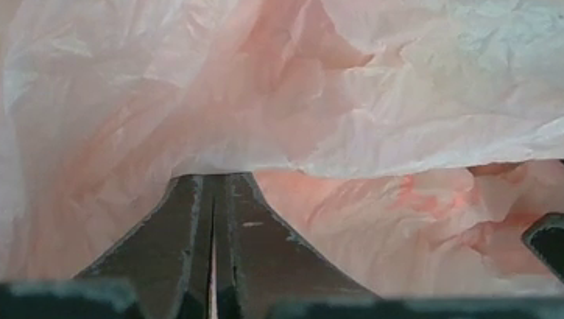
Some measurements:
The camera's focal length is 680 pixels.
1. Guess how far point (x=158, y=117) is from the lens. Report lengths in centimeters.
14.0 centimeters or so.
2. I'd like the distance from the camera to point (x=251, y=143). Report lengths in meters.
I'd estimate 0.144 meters.
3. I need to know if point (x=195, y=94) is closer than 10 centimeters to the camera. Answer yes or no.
no
